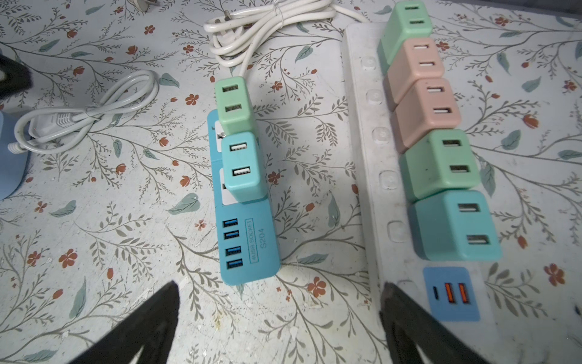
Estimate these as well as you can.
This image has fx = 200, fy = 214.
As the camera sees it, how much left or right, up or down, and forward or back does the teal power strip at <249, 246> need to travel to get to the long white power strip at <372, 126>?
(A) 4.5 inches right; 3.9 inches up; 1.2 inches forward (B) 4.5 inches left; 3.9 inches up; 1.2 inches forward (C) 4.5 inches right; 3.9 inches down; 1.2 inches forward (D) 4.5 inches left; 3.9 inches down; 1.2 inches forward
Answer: (A)
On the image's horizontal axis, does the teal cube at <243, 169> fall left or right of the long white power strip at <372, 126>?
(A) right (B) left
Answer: (B)
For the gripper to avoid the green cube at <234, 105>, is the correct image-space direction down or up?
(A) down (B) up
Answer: (A)
